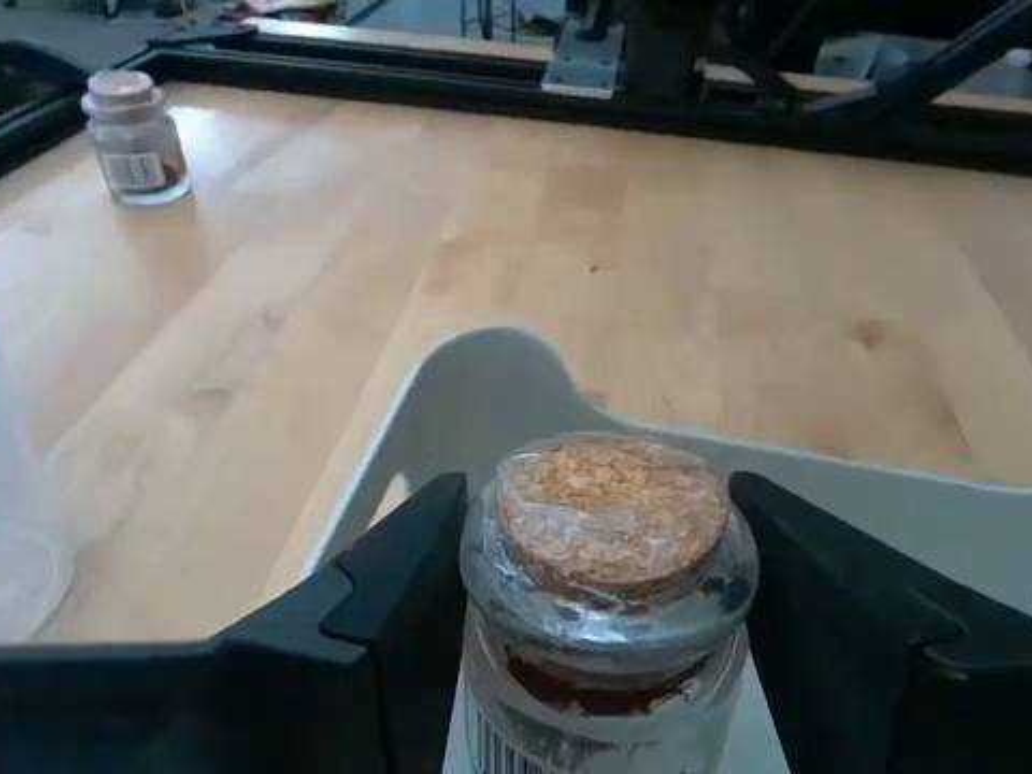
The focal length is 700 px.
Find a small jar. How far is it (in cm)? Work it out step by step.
Location: (130, 127)
Edge pixels: (97, 151), (173, 122)
Size in pixels = sqrt((173 - 97)^2 + (151 - 122)^2) = 81 px
True size: about 4.0 cm
Distance = focal length * true size / size in pixels = 700 * 4.0 / 81 = 34.6 cm
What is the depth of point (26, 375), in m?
0.27
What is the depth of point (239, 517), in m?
0.22
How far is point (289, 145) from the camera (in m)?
0.44
